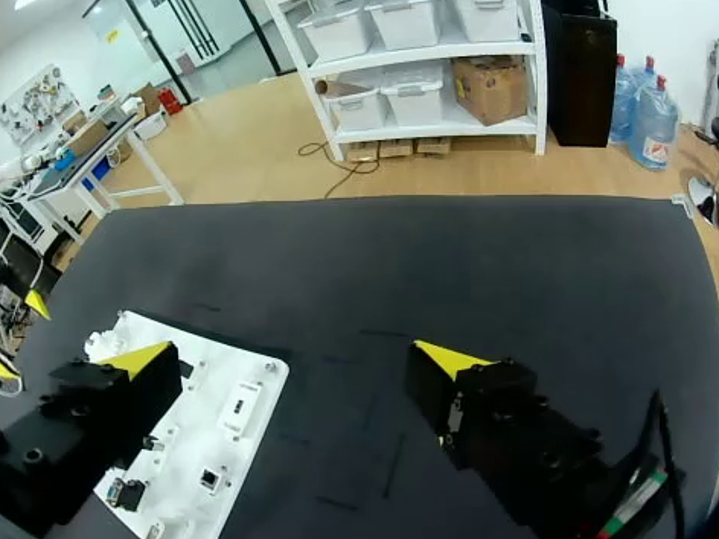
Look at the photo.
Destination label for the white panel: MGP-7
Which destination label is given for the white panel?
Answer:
The white panel's destination label is MGP-7.
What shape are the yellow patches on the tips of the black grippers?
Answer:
Roughly triangular
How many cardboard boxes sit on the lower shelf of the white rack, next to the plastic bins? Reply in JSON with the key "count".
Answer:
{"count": 1}
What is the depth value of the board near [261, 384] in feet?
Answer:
0.9
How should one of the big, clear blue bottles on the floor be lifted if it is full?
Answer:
Keep it upright and lift it with a firm grip, supporting its weight from below.
